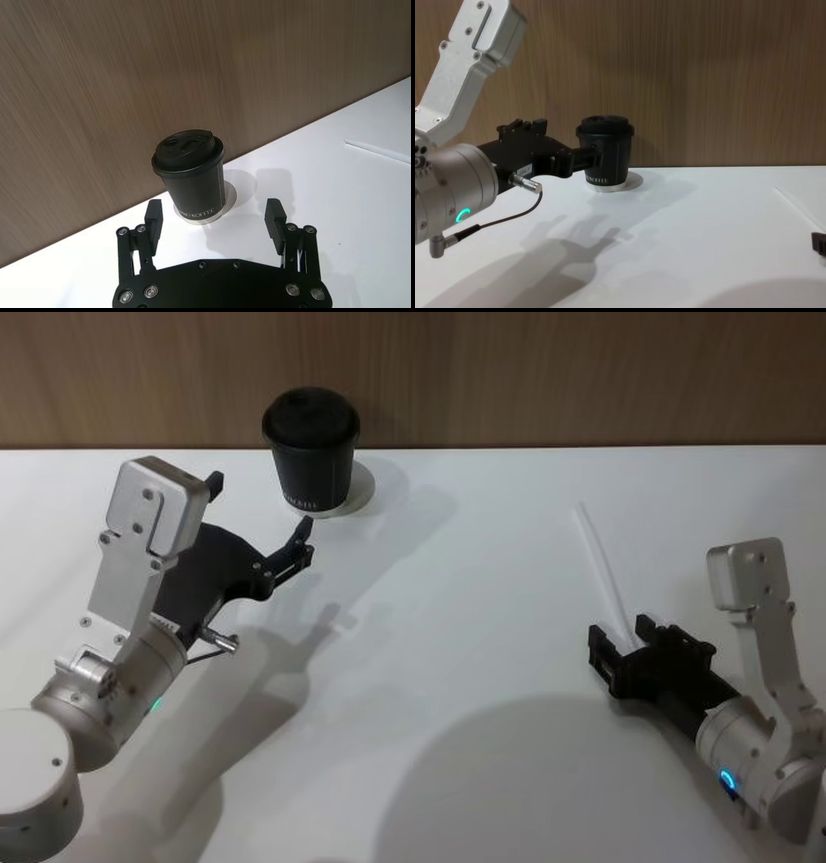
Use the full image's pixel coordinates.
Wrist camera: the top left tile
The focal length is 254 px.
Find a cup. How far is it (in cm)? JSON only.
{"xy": [191, 170], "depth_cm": 27.3}
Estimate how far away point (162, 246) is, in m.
0.309
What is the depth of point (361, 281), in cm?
22.6
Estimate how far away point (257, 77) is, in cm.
41.0
